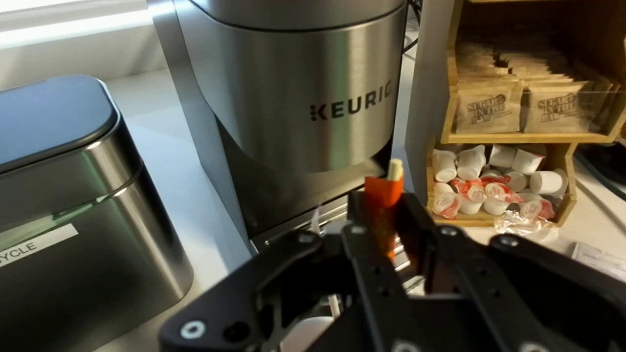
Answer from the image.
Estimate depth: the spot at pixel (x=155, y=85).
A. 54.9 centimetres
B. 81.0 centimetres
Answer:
B
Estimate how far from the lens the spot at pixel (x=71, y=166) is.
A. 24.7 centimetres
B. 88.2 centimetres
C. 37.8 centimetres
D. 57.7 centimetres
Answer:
A
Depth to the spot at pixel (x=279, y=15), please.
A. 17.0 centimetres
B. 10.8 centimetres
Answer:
A
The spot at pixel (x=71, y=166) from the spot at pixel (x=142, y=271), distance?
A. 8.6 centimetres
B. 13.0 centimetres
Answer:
B
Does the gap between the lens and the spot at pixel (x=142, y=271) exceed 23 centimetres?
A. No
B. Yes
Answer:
B
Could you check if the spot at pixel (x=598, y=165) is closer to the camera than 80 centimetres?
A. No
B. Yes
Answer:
B
